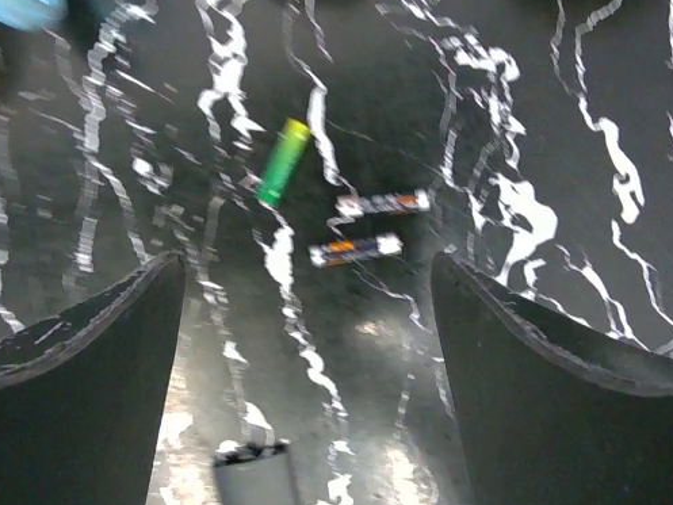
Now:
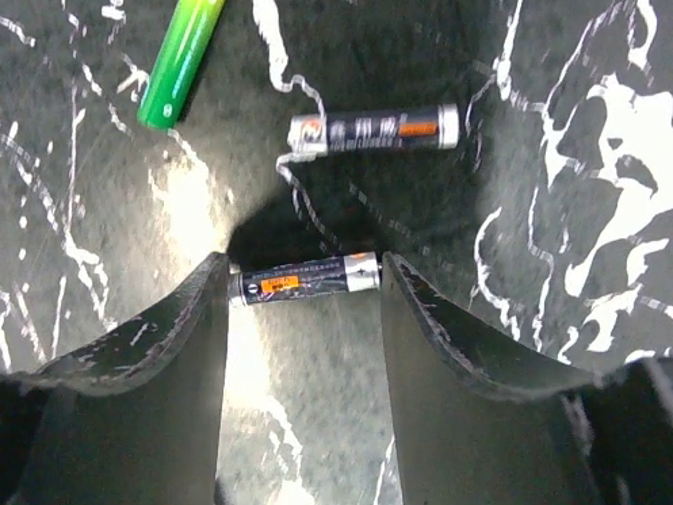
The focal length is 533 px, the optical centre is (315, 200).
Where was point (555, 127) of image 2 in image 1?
[476, 200]
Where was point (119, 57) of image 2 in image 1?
[245, 169]
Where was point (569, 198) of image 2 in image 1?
[489, 238]
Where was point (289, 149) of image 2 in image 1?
[336, 213]
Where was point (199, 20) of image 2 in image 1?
[294, 149]
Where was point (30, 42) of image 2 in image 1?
[196, 162]
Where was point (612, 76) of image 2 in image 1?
[500, 173]
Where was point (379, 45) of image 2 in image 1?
[384, 161]
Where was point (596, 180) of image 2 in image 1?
[502, 227]
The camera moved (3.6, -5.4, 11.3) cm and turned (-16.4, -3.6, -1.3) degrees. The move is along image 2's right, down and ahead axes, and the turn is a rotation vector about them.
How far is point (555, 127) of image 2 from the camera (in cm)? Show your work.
Same point in image 1: (476, 200)
Lens distortion: small
With the camera's turn undone = (476, 200) rotated by (16.4, 3.6, 1.3) degrees = (523, 46)
Disparity in y = 46 - 127 = -81 px
Pixels from centre = 46 - 200 = -154 px
Depth = (focal length · move down - pixels from centre · move ahead) / disparity = (533 · (-5.4) - (-154) · 11.3) / (-81) = (-2878.2 - (-1740.2)) / (-81) = -1138 / (-81) = 14.0 cm
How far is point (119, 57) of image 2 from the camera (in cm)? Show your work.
Same point in image 1: (245, 169)
Lens distortion: small
With the camera's turn undone = (245, 169) rotated by (16.4, 3.6, 1.3) degrees = (278, 8)
Disparity in x = 278 - 119 = 159 px
Pixels from centre = 278 - 315 = -37 px
Depth = (focal length · move right - pixels from centre · move ahead) / disparity = (533 · 3.6 - (-37) · 11.3) / 159 = (1918.8 - (-418.1)) / 159 = 2336.9 / 159 = 14.7 cm
